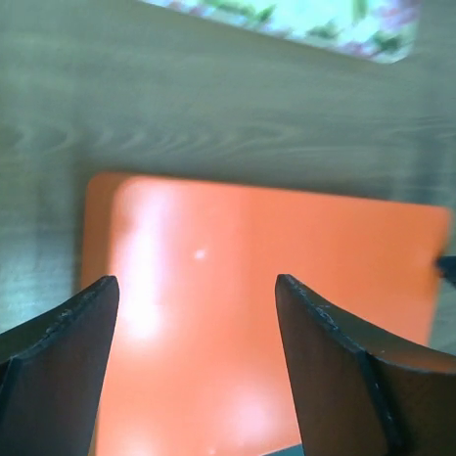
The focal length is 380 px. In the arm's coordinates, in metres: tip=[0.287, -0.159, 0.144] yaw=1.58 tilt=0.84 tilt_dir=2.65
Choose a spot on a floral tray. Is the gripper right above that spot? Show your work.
Floral tray: at (374, 29)
Where the gripper would land: (137, 252)
Error right in the picture ≈ 0.259 m
Error up in the picture ≈ 0.176 m
Picture right, in the arm's axes = (cos(yaw), sin(yaw)) = (cos(1.58), sin(1.58)) = (-0.009, 1.000)
Picture up, in the arm's axes = (-sin(yaw), cos(yaw)) = (-1.000, -0.009)
Move = error right × picture right + error up × picture up = 0.259 × (-0.009, 1.000) + 0.176 × (-1.000, -0.009) = (-0.178, 0.257) m
New position = tip + move = (0.287, -0.159) + (-0.178, 0.257) = (0.109, 0.098) m
Distance to move = √((-0.178)² + 0.257²) = 0.313 m
Lined up (within 0.02 m)? 0.313 ≥ 0.02, so no
